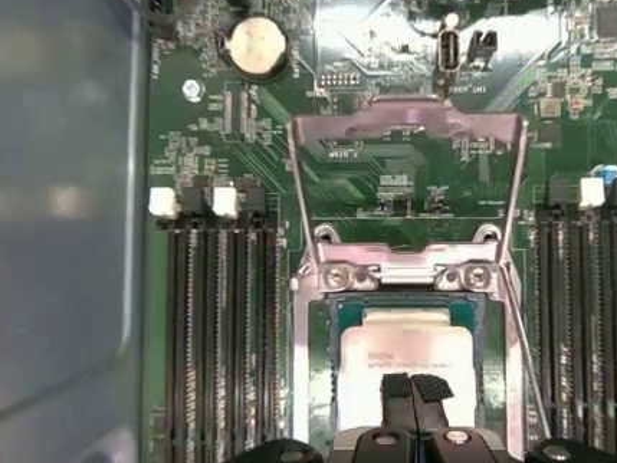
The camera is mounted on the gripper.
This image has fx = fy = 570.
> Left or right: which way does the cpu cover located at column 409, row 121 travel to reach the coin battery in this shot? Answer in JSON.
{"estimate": "left"}
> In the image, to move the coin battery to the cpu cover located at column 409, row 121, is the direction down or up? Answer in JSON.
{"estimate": "down"}
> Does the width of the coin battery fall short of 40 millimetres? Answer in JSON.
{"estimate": true}
